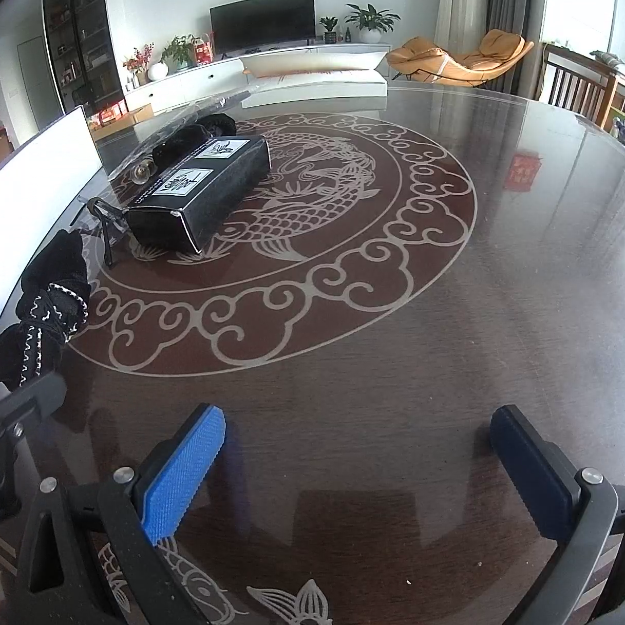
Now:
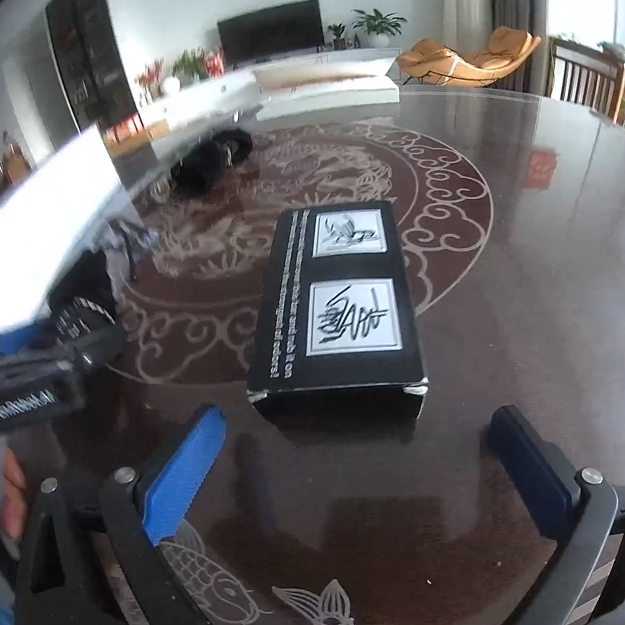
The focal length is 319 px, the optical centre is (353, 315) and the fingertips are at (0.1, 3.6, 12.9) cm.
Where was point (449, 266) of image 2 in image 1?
[430, 260]
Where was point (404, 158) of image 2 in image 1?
[389, 151]
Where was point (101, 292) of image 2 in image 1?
[75, 277]
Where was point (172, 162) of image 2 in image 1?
[154, 143]
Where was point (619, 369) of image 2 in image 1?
[599, 371]
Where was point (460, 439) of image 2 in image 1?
[441, 436]
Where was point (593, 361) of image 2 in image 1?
[574, 362]
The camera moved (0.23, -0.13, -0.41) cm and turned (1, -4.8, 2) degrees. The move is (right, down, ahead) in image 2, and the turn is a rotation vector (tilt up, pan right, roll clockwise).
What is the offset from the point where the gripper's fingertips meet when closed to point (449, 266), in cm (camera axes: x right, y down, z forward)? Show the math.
In image 1: (430, 260)
Lens distortion: small
With the camera's turn undone = (430, 260) rotated by (-1, 4.8, -2) degrees = (457, 261)
Disparity in x = 457 - 449 = 8 px, too small to triangulate
Estimated depth ≈ 16.9 cm
Right of the camera ≈ 5.3 cm
Down from the camera ≈ -2.7 cm
Offset = (right, down, depth) - fingertips = (5.3, -2.7, 16.9) - (0.1, 3.6, 12.9) = (5.2, -6.3, 4.0) cm
Is that point where the fingertips would close? no
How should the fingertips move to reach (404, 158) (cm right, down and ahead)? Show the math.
In image 1: (389, 151)
Lens distortion: too large to triangulate
Estimated depth ≈ 25.4 cm
Right of the camera ≈ 4.5 cm
Down from the camera ≈ -13.9 cm
Offset = (right, down, depth) - fingertips = (4.5, -13.9, 25.4) - (0.1, 3.6, 12.9) = (4.4, -17.5, 12.5) cm
Is that point where the fingertips would close? no
